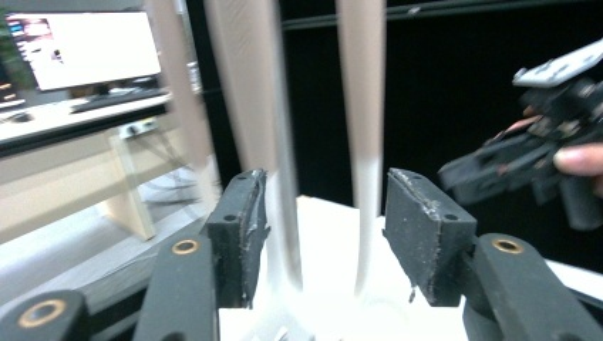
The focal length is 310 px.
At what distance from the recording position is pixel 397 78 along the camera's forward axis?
1.117 meters

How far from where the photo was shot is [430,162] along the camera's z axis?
3.837 ft

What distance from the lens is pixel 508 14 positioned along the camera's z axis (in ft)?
2.899

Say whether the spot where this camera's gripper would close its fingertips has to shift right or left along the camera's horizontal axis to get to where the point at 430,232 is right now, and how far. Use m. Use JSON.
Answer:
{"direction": "right", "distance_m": 0.023}

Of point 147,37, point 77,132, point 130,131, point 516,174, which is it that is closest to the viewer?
point 516,174

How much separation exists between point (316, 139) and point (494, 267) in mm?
1359

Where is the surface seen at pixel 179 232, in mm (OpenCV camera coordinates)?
(-659, 347, 1695)

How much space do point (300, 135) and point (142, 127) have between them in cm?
75.2

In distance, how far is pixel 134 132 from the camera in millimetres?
1442

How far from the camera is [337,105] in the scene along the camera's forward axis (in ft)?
4.215

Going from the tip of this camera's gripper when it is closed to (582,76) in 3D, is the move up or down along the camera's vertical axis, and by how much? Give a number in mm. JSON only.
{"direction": "up", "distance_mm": 83}

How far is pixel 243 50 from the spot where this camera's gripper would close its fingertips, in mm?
65

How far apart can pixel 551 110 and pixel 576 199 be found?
84 mm

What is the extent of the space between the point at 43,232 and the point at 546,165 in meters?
2.319

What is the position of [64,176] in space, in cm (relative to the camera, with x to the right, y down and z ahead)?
(-98.1, 3.1, 127.6)

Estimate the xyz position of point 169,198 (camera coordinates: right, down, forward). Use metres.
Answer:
(-0.849, 0.188, 2.015)

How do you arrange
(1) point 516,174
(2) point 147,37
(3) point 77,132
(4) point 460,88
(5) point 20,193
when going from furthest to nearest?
(2) point 147,37, (5) point 20,193, (4) point 460,88, (3) point 77,132, (1) point 516,174

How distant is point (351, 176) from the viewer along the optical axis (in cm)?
138.2

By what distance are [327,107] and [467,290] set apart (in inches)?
50.18

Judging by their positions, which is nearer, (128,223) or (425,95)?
(425,95)

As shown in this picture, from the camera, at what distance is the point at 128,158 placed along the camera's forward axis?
4.766 ft

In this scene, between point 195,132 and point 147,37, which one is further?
point 147,37

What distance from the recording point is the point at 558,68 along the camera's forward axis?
26.1 centimetres

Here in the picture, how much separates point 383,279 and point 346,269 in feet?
0.189

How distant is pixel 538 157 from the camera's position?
0.856 feet

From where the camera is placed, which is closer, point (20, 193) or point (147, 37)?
point (20, 193)

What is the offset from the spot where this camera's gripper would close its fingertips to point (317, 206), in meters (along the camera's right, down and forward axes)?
(0.028, 0.071, 0.536)
